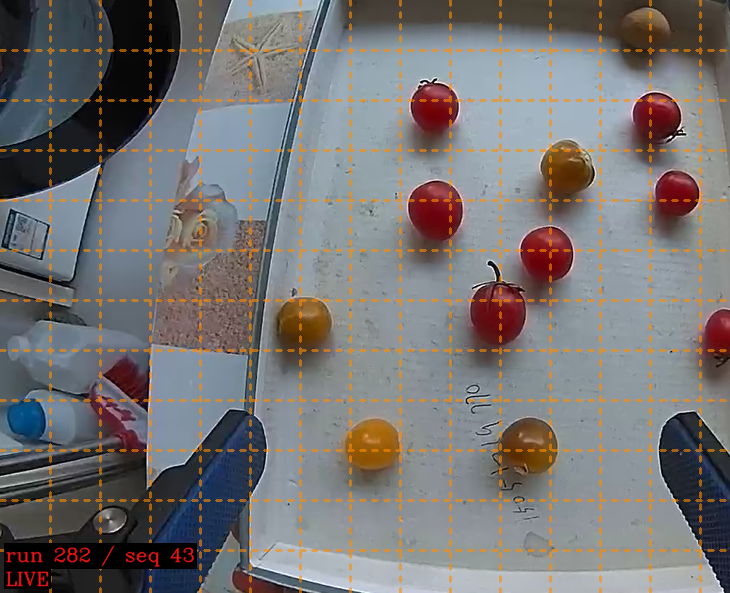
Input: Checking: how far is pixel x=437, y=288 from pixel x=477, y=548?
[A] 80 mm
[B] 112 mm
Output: [B] 112 mm
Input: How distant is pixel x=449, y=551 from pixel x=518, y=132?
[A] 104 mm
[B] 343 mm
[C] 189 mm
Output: [C] 189 mm
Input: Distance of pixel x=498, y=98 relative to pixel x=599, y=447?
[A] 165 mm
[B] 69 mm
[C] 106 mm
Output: [A] 165 mm
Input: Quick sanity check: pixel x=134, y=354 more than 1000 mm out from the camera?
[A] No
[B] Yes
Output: [A] No
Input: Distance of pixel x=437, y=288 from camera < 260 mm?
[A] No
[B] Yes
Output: [B] Yes
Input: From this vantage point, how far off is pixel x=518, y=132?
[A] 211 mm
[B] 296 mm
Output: [A] 211 mm
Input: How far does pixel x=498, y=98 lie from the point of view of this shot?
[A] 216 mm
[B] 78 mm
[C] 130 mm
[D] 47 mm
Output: [A] 216 mm
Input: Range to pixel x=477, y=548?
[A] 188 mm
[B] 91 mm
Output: [A] 188 mm
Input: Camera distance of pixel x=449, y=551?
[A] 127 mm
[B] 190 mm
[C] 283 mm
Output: [B] 190 mm
